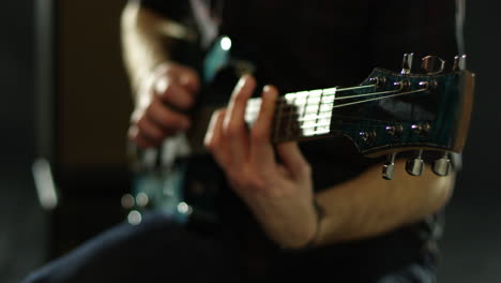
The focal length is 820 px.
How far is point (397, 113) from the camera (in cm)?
105.4
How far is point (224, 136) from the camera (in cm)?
143.1
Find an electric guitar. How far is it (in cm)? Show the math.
Pixel: (318, 115)
Edges: (135, 160), (472, 95)
Apparent size = √((472 − 135)² + (160 − 95)²) = 343 px
Actual size ≈ 46.4 cm
Depth = focal length × actual size ÷ apparent size = 820 × 46.4 ÷ 343 = 110.9 cm
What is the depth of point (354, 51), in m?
1.373
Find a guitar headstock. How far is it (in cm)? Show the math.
Pixel: (408, 113)
Edges: (331, 127), (472, 101)
Apparent size = √((472 − 331)² + (127 − 101)²) = 143 px
Actual size ≈ 18.3 cm
Depth = focal length × actual size ÷ apparent size = 820 × 18.3 ÷ 143 = 104.9 cm
